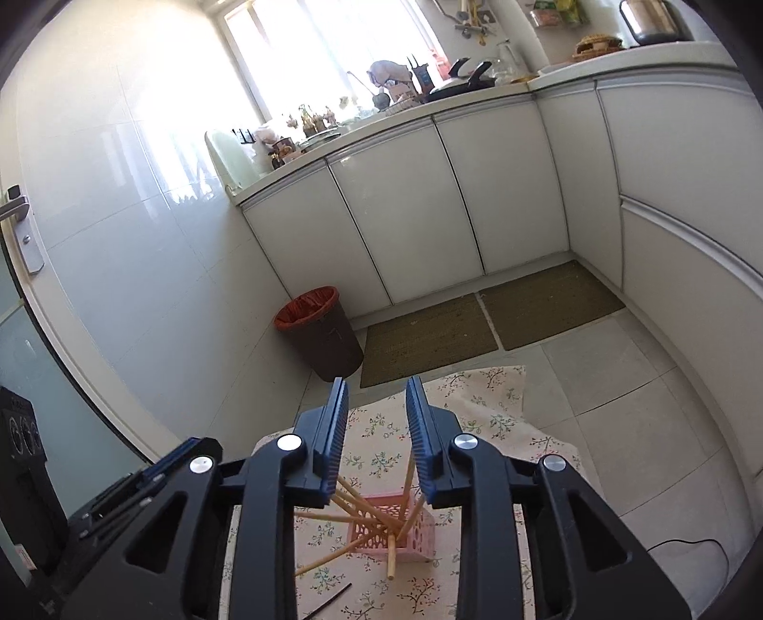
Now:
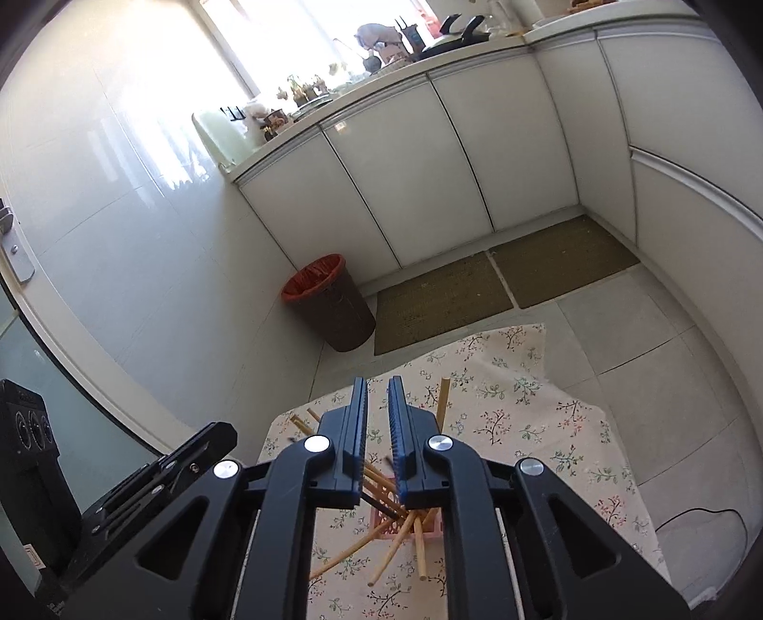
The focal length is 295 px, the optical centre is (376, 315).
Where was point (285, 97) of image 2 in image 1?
[295, 125]
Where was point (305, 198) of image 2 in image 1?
[306, 229]
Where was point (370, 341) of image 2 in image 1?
[357, 374]
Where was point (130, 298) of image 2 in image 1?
[130, 307]
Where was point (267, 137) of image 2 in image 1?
[274, 164]
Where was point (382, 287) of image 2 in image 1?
[373, 322]
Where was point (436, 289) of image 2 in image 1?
[425, 327]
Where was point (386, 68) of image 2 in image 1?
[395, 106]
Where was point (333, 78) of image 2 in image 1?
[343, 111]
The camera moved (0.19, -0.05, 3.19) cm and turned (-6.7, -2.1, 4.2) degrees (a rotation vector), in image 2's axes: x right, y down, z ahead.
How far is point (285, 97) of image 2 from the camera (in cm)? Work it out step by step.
Match in image 1: (295, 125)
Lens distortion: too large to triangulate
Depth by eye ≈ 119.2 cm
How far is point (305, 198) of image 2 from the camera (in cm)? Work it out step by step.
Match in image 1: (306, 229)
Lens distortion: too large to triangulate
Depth by eye ≈ 100.6 cm
